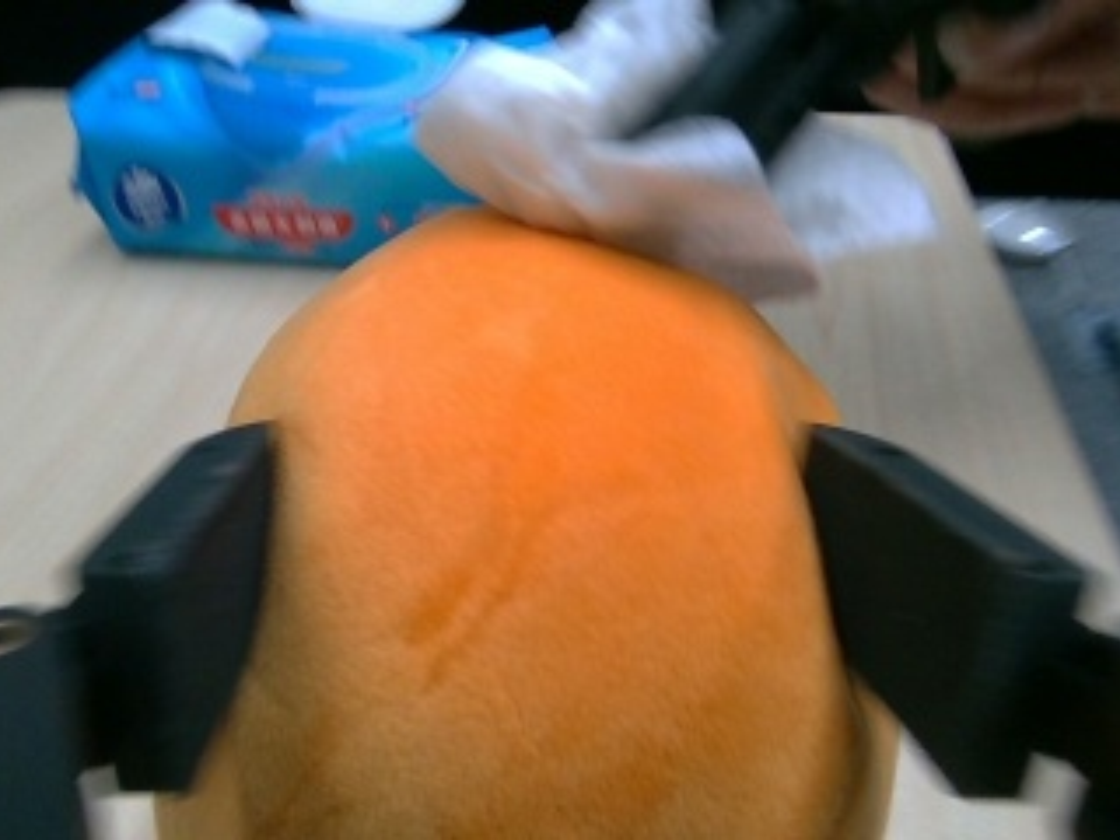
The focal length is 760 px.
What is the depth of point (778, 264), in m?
0.117
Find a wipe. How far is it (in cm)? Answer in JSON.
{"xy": [673, 194], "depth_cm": 10.7}
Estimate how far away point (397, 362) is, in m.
0.089
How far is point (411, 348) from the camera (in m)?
0.090
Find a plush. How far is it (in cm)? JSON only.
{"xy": [547, 670], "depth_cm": 7.5}
